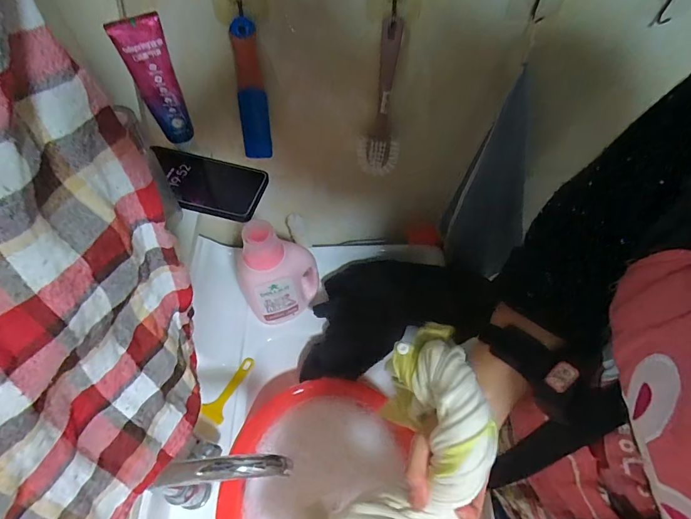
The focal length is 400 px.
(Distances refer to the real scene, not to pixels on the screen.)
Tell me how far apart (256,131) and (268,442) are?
480 millimetres

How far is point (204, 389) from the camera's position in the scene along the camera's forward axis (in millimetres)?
654

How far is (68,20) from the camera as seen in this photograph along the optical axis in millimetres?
378

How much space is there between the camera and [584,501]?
364 mm

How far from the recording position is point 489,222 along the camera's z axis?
0.725 meters

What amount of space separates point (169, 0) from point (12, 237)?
400 mm

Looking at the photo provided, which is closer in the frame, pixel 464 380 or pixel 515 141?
pixel 464 380

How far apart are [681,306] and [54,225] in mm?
325

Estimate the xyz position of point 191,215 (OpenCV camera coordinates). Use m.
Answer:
(-0.184, -0.053, 0.478)

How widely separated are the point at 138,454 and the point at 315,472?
1.553 ft

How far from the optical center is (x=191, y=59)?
49.0 cm

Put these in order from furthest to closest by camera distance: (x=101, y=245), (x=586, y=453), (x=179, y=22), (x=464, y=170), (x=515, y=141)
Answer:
(x=464, y=170)
(x=515, y=141)
(x=179, y=22)
(x=586, y=453)
(x=101, y=245)

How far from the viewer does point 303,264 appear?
0.609 meters

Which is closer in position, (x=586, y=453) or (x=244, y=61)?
(x=586, y=453)

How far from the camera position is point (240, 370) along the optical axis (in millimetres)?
684

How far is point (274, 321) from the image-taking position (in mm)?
711

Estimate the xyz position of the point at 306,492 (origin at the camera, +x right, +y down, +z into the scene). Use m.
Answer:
(-0.061, 0.362, 0.620)

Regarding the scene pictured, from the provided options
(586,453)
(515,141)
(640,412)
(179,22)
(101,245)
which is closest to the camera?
(101,245)

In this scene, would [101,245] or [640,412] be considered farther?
[640,412]

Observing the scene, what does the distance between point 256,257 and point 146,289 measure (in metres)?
0.324

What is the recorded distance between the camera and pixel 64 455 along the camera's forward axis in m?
0.187

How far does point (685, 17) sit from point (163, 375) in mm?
630

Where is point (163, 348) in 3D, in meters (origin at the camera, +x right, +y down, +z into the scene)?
(-0.107, 0.052, 0.234)
